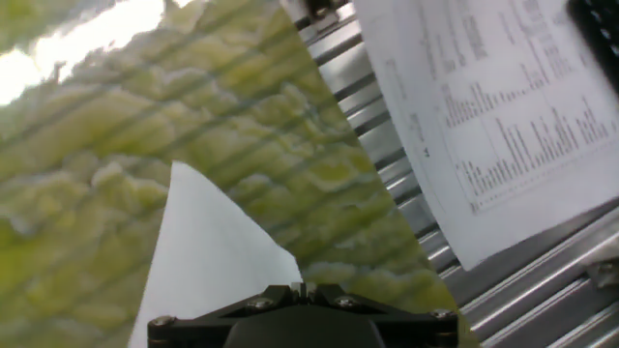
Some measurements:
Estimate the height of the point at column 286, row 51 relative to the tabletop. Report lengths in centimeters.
0.0 centimetres
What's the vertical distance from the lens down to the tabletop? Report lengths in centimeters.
42.2 centimetres
